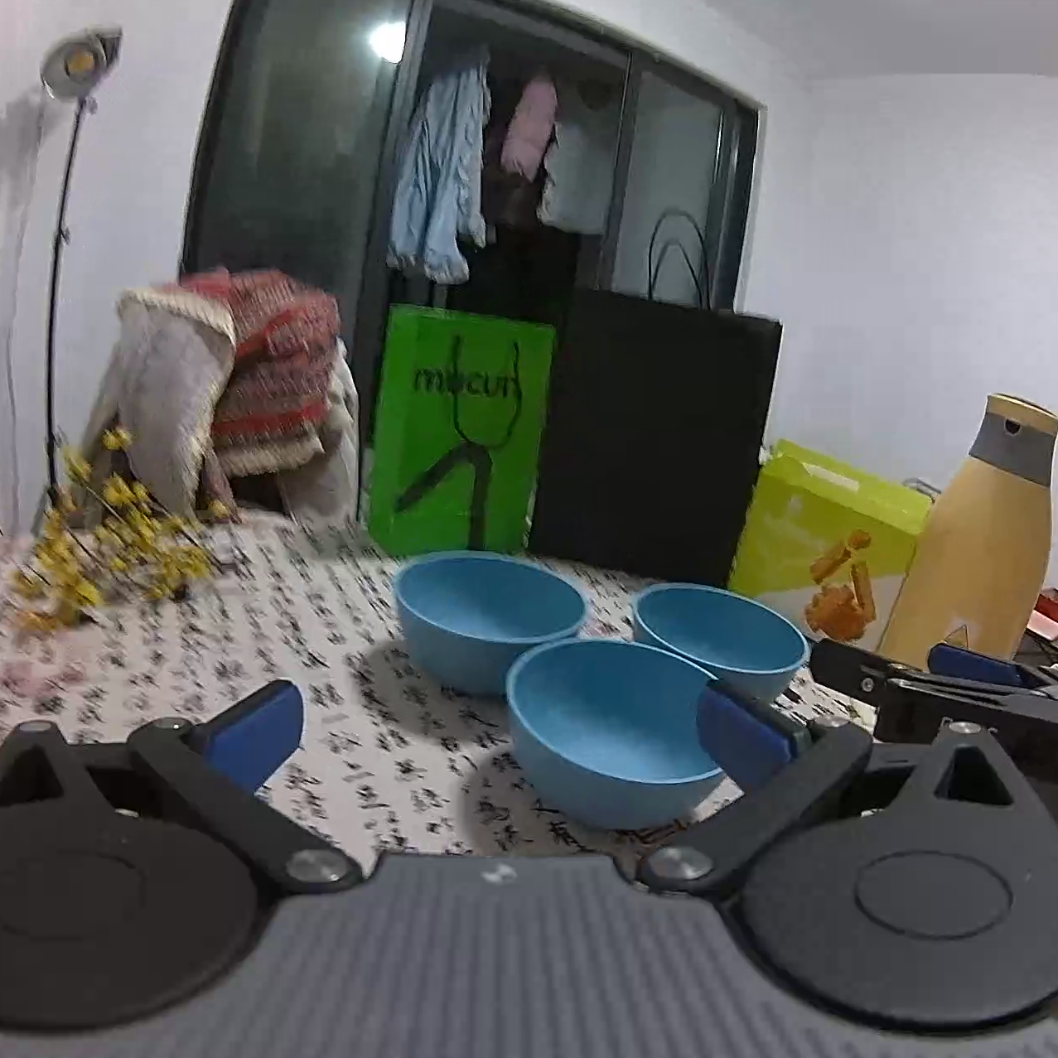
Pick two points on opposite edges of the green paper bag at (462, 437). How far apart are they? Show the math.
Actual size ≈ 19.8 cm
Endpoints: (374, 426), (537, 448)
Size in the image = sqrt((537 - 374)^2 + (448 - 426)^2) = 164 px
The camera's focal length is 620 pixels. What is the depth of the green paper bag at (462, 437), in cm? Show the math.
Depth = focal length * actual size / size in the image = 620 * 19.8 / 164 = 74.9 cm
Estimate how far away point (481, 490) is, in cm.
74.0
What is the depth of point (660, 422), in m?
0.716
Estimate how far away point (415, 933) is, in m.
0.048
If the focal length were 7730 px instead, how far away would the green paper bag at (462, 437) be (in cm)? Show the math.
Depth = focal length * actual size / size in the image = 7730 * 19.8 / 164 = 933.3 cm
